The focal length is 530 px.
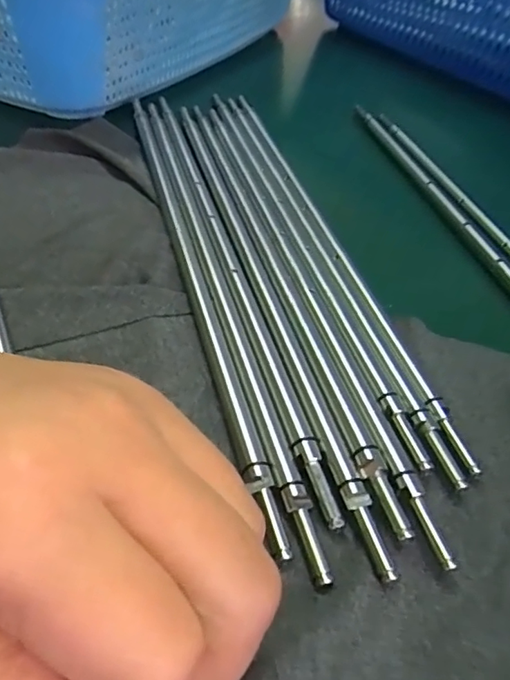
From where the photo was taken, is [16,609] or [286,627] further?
[286,627]

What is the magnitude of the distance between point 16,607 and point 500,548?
5.06 inches

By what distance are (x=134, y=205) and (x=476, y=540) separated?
19.6 centimetres

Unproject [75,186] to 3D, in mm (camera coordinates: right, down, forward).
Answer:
(-87, -75, 259)

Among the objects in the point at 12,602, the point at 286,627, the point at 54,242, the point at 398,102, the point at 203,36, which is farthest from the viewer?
the point at 398,102

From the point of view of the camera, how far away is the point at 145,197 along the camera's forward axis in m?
0.255

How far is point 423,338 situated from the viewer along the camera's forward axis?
0.202 metres

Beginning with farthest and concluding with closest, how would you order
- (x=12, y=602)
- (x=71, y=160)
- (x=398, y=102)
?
1. (x=398, y=102)
2. (x=71, y=160)
3. (x=12, y=602)

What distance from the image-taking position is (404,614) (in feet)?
0.437

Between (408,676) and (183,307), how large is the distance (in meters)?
0.135

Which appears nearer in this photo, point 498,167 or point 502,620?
point 502,620

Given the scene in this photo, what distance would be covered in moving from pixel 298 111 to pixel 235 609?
0.456 metres

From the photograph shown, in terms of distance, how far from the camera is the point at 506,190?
1.334 feet

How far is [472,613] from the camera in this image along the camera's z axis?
13.7 cm

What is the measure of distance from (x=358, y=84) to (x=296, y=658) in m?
0.451

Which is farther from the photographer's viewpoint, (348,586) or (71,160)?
(71,160)

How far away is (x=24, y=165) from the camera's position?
0.260 metres

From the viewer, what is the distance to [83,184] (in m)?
0.260

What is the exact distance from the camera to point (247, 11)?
15.87 inches

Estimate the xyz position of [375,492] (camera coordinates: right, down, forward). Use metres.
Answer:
(0.034, 0.042, 0.148)

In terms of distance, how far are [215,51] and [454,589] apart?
38.7cm

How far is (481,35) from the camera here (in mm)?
390

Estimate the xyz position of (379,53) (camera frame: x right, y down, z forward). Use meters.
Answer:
(0.103, -0.237, 0.440)
